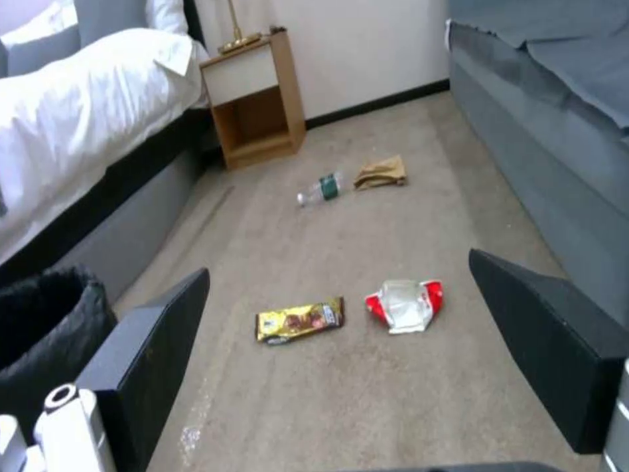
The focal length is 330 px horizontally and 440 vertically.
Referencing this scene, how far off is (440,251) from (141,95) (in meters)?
1.137

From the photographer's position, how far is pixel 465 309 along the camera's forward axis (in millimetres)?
651

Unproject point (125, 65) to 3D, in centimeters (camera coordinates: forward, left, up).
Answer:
(120.5, 70.9, 47.9)

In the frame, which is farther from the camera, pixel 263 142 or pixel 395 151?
pixel 263 142

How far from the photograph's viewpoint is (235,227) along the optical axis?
124.5 cm

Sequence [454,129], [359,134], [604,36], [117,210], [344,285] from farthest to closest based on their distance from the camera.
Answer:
[359,134] → [454,129] → [117,210] → [344,285] → [604,36]

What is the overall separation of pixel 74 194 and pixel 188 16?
1164 millimetres

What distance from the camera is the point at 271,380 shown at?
660 millimetres

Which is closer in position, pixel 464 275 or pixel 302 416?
pixel 302 416

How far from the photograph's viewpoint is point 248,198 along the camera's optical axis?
1.427 metres

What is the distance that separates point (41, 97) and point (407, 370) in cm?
106.4

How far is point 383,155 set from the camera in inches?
53.59

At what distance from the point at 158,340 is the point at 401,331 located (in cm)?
61.7

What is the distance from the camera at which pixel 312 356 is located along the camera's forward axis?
673 mm

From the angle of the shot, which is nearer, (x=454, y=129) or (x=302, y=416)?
(x=302, y=416)

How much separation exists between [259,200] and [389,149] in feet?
1.896

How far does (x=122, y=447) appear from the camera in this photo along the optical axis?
2.83 inches

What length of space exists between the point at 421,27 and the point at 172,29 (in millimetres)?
1290

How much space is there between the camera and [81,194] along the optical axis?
965mm

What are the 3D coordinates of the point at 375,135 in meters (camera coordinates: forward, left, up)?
(1.568, -0.295, 0.365)

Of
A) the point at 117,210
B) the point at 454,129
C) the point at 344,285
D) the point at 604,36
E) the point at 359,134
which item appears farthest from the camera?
the point at 359,134

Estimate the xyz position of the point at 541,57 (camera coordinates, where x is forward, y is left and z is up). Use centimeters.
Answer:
(59.2, -41.8, 24.6)

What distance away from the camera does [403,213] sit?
0.981 m
